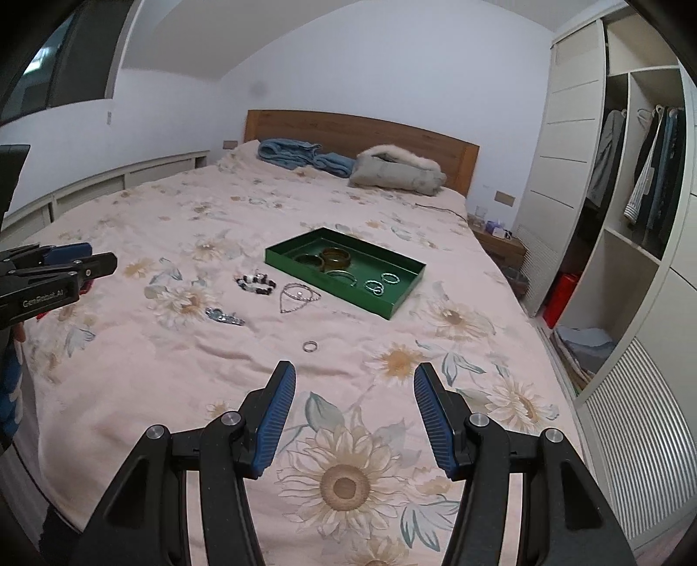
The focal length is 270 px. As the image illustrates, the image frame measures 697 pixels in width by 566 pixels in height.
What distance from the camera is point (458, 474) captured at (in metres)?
0.06

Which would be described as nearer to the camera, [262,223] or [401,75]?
[262,223]

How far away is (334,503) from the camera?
0.665 ft

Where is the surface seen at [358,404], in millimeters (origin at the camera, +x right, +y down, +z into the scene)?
(4, 130, 307)

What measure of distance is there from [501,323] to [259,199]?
3.130 ft

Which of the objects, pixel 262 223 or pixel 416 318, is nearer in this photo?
pixel 416 318

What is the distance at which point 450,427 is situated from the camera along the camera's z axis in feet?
0.24

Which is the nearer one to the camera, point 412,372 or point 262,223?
point 412,372

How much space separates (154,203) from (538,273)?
6.849 feet

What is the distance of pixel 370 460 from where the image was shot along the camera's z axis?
0.25 m

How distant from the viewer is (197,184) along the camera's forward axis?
1.15 metres

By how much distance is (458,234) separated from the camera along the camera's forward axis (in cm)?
109.2

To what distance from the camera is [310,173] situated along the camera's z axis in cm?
157.8

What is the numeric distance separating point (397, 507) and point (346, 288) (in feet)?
1.19

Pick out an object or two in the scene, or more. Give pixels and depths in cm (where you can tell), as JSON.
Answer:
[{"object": "dark beaded bracelet", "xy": [256, 284]}, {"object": "silver watch", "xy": [224, 316], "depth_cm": 39.3}, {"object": "open wardrobe", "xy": [632, 195]}, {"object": "silver chain necklace", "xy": [298, 295]}, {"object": "green tray", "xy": [356, 263], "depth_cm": 63.3}, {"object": "lone ring", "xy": [310, 346]}]

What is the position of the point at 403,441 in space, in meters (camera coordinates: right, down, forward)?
(0.055, 0.164, 0.270)

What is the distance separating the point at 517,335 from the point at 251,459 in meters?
0.56

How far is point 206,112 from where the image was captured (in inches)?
68.44
